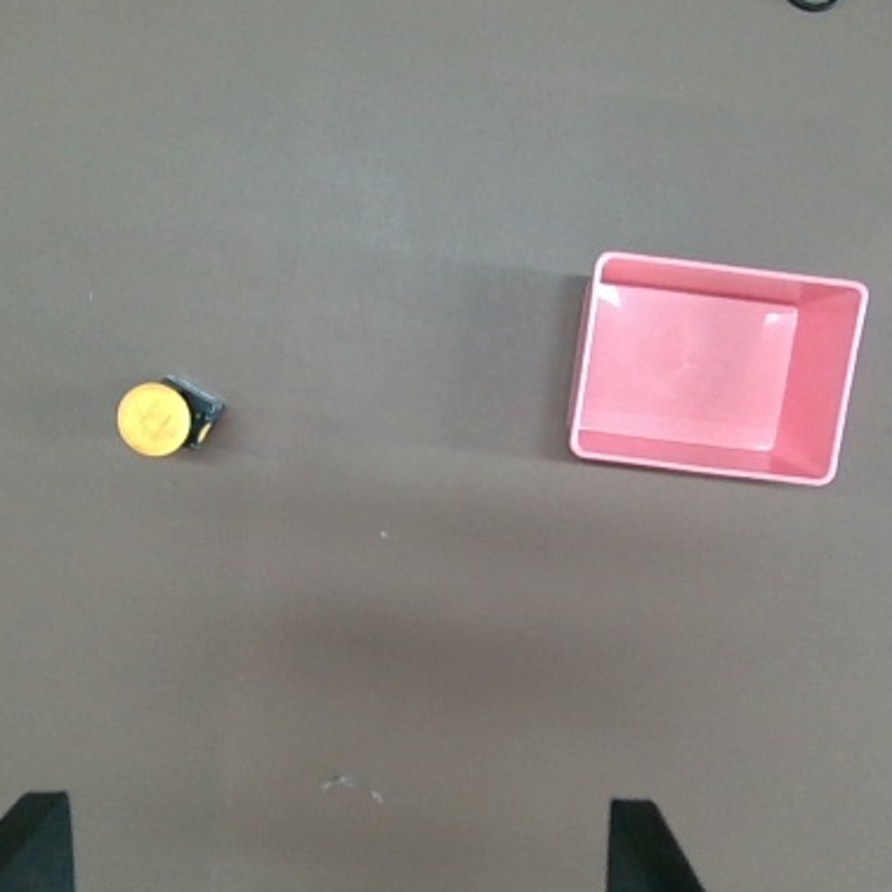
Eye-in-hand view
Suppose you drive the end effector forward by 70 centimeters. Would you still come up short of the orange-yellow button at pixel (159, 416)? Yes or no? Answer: No.
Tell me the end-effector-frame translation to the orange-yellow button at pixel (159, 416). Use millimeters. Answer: Left: 119 millimeters, up: 61 millimeters, forward: 332 millimeters.
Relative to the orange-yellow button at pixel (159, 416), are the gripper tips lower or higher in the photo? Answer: Lower.
